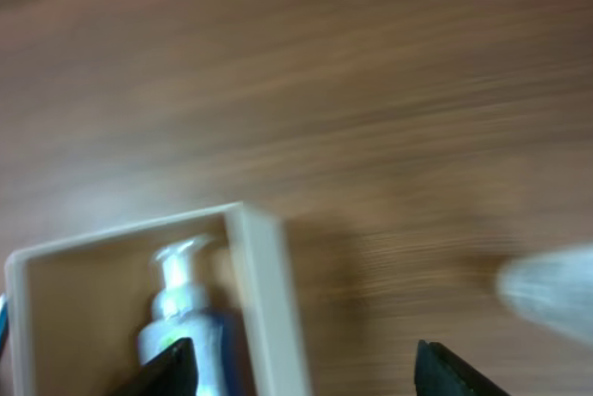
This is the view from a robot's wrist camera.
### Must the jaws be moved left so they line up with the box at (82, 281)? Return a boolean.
true

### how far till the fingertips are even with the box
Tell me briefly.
About 8.3 inches, forward only.

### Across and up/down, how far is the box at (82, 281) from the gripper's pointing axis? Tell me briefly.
Go 8.2 inches left and 4.9 inches down.

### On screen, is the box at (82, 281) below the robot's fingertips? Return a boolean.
False.

